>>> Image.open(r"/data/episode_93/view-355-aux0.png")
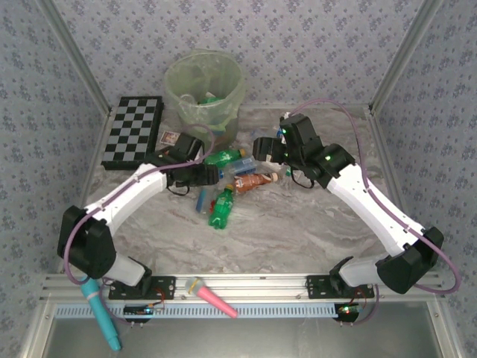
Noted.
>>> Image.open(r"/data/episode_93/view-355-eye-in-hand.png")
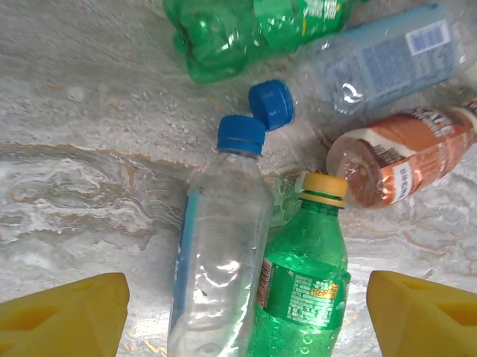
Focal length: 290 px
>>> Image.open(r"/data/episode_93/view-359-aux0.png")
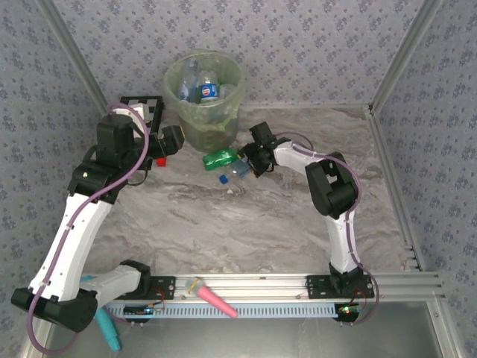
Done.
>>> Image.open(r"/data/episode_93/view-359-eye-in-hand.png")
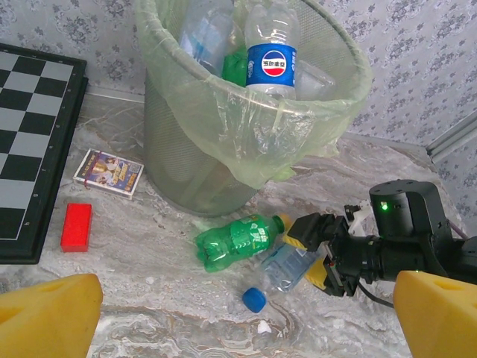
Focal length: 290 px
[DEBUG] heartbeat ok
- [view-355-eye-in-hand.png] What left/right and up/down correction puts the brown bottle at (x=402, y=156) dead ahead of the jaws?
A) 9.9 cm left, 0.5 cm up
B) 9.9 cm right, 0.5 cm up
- B) 9.9 cm right, 0.5 cm up
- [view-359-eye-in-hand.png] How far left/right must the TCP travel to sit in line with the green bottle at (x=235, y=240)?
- 1.5 cm left
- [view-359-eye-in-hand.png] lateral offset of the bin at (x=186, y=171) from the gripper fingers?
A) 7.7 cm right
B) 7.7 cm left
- B) 7.7 cm left
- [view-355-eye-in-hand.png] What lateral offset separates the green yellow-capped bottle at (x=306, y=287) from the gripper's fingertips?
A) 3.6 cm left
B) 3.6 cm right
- B) 3.6 cm right
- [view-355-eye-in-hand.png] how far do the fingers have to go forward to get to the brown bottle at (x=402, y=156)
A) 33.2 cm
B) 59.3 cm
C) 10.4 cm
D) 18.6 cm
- C) 10.4 cm
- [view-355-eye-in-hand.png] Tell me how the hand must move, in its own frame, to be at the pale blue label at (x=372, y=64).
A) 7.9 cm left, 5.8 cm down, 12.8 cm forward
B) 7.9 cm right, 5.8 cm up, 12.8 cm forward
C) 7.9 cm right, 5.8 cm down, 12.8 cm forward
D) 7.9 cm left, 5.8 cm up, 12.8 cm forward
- B) 7.9 cm right, 5.8 cm up, 12.8 cm forward
